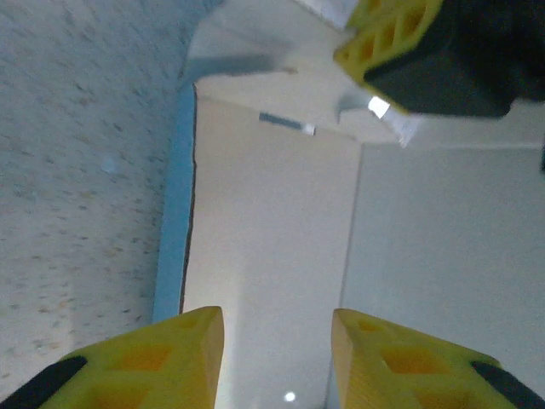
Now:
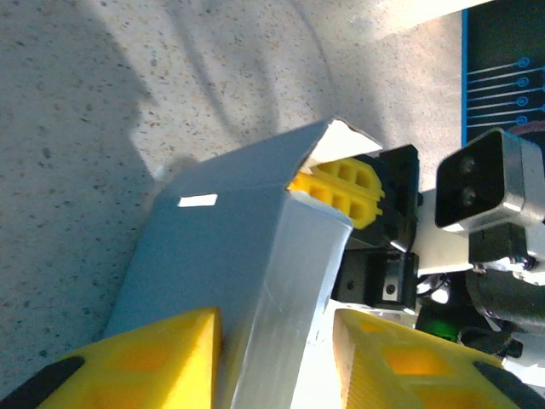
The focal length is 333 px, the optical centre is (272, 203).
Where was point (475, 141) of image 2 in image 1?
out of view
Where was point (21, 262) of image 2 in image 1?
out of view
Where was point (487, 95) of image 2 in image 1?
out of view
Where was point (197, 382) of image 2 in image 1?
on the gripper
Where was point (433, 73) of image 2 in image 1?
out of view
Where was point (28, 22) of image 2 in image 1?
out of view
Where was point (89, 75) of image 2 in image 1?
out of view
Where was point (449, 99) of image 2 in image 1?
out of view
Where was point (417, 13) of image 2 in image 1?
out of view
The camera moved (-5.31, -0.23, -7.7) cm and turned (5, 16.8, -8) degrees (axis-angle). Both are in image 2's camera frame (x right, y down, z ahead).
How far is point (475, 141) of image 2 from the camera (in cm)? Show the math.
Same point in image 1: out of view, so can't triangulate
Depth ≈ 16.1 cm
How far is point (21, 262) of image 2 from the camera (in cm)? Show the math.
Same point in image 1: out of view, so can't triangulate
Depth ≈ 16.5 cm
